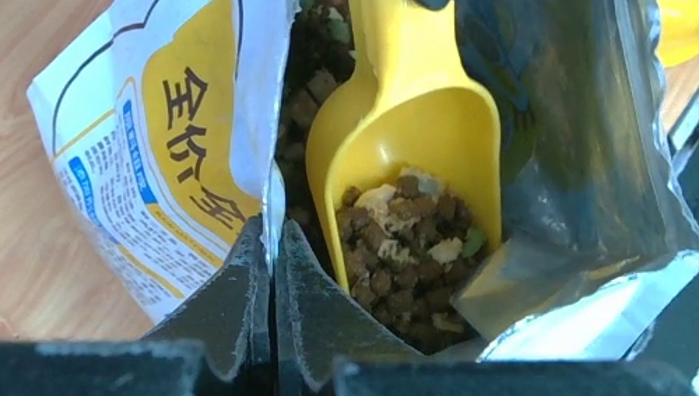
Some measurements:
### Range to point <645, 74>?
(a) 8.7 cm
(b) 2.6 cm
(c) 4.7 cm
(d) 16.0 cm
d

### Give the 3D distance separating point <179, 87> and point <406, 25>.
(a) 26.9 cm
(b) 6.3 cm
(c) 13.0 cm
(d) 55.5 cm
b

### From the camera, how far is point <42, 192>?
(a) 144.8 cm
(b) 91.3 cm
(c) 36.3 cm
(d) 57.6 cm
c

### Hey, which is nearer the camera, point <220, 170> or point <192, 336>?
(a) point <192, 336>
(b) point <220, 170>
a

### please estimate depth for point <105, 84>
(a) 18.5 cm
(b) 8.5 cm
a

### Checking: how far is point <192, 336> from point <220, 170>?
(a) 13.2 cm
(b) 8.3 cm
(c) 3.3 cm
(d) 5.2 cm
b

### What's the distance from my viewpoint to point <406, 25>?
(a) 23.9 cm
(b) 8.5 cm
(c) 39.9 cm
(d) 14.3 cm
d

